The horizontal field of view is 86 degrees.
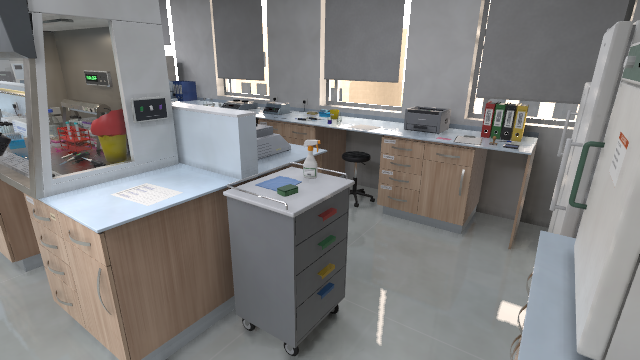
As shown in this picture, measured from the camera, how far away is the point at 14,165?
2017 mm

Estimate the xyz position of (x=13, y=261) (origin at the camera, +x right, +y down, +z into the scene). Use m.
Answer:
(-2.271, 0.604, 2.565)

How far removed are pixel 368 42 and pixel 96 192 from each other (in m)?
3.255

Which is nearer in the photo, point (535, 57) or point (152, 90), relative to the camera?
point (152, 90)

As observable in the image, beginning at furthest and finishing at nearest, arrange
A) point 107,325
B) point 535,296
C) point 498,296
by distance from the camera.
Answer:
point 498,296 > point 107,325 > point 535,296

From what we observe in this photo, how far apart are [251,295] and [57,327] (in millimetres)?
1262

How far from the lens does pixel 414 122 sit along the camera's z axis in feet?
11.554

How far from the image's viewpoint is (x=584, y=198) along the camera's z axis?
151.8cm

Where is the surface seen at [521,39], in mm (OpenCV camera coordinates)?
(1853, -1292, 3185)

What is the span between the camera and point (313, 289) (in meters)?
1.867

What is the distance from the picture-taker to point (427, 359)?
1922mm

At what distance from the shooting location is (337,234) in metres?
1.975

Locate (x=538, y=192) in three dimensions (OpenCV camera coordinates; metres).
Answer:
(2.183, 0.125, 3.460)

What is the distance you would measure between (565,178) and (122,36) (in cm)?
272.5

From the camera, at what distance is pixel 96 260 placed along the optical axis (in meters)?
1.570

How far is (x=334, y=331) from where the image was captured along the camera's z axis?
211.2cm

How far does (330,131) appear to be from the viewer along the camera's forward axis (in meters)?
4.196

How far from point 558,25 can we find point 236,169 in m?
3.026

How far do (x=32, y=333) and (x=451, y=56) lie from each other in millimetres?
4074

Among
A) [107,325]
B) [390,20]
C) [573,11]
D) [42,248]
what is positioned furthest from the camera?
[390,20]

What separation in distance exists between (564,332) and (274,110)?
4.021m

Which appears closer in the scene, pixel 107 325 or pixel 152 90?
pixel 107 325

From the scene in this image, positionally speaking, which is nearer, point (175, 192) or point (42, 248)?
point (175, 192)
